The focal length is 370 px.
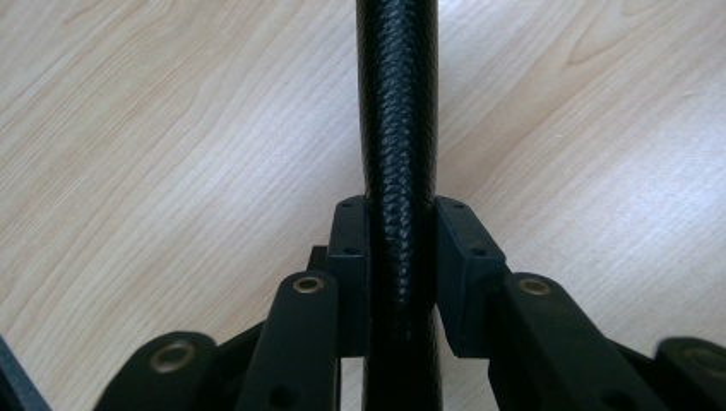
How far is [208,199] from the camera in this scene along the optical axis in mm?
196

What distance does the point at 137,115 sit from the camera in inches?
8.13

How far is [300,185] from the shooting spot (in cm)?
18.8

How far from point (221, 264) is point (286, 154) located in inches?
2.62

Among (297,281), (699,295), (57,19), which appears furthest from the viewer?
(57,19)

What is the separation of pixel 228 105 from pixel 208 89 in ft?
0.050

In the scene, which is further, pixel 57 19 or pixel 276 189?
pixel 57 19

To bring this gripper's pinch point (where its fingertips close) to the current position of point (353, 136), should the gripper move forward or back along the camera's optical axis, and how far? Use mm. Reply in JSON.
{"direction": "forward", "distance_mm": 72}

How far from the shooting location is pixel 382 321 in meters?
0.093

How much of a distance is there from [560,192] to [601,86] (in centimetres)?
5.1

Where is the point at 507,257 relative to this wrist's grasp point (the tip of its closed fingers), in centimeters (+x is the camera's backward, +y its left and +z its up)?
(-5.6, -5.6, -1.7)

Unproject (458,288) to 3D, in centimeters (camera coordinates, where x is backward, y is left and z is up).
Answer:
(-8.0, -2.1, -1.8)

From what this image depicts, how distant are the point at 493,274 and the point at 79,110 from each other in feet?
0.803

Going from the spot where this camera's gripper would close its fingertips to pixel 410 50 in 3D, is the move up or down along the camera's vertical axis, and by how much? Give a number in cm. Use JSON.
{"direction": "up", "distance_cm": 4.5}

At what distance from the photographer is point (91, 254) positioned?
0.207 m

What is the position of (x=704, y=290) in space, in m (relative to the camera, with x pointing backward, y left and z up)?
(-0.155, -0.144, -0.036)

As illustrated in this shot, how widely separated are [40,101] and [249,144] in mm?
137

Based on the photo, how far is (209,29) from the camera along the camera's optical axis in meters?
0.201

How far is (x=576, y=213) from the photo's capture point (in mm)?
165

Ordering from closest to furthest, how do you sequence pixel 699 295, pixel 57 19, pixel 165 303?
pixel 699 295 < pixel 165 303 < pixel 57 19

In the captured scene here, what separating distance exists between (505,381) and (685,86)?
0.169 m

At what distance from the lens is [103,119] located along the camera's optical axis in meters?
0.210

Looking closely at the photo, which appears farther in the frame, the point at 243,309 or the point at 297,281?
the point at 243,309

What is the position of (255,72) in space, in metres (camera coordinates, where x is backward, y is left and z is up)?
(-0.195, 0.056, 0.070)

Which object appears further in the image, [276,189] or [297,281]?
[276,189]

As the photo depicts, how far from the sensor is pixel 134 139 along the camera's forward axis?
20.6 cm

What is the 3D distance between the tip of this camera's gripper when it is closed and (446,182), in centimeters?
7.2
